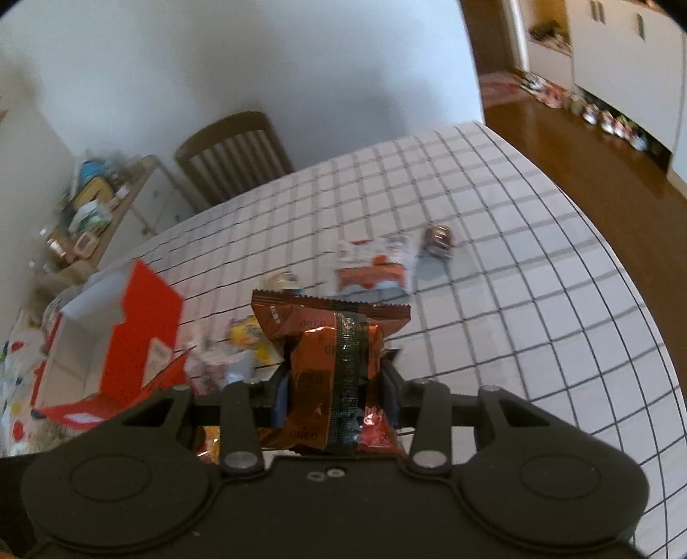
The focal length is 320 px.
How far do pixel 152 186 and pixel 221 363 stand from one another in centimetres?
100.2

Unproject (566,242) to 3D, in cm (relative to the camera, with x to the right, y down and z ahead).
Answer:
(24.7, -5.5, 27.6)

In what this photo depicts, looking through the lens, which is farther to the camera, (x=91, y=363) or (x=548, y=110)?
(x=548, y=110)

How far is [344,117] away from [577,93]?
1.83 meters

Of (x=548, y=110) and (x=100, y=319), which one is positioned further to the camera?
(x=548, y=110)

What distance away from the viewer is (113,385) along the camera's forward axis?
0.27 m

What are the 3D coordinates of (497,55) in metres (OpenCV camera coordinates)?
(1.347, -2.013, 1.885)

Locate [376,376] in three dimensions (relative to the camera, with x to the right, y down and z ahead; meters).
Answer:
(0.015, 0.031, 0.119)

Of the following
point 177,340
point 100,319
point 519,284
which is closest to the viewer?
point 519,284

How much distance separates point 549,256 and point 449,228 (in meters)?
0.11

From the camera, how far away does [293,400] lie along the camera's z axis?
0.12 meters

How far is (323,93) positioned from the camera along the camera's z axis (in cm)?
94.0

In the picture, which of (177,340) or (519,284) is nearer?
(519,284)

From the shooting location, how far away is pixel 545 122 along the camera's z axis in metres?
1.51

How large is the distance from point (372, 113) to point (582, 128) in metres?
1.52

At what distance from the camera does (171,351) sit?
38.9cm

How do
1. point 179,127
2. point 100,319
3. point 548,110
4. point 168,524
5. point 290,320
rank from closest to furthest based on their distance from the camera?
point 168,524, point 290,320, point 100,319, point 179,127, point 548,110

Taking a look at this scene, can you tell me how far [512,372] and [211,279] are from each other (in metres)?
0.41

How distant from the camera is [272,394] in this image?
9.4 centimetres

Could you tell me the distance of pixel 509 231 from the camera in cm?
31.3

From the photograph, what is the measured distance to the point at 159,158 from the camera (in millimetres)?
1039

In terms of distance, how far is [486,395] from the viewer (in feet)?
0.27

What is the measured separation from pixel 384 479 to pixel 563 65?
2.62 metres
